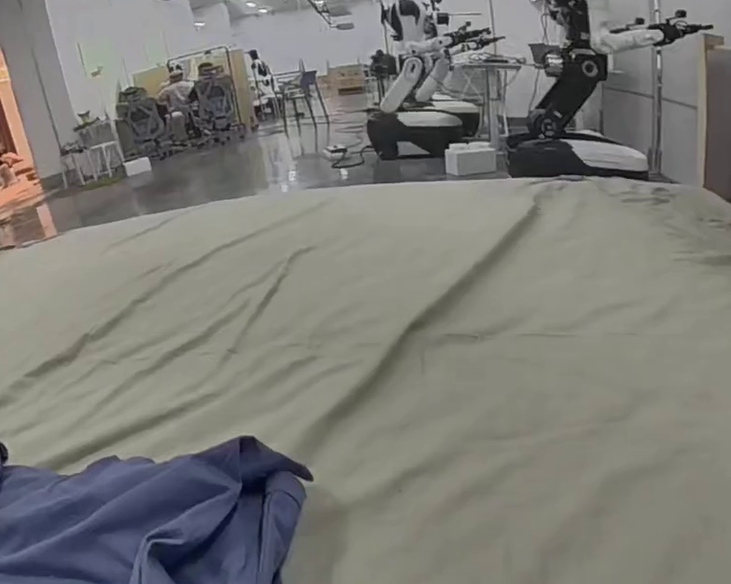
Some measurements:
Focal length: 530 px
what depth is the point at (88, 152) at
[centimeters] 619.1 centimetres
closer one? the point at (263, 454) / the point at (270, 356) the point at (263, 454)
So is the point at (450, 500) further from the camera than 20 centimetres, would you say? yes
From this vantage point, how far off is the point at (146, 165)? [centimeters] 600.8 centimetres
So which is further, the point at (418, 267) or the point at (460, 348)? the point at (418, 267)
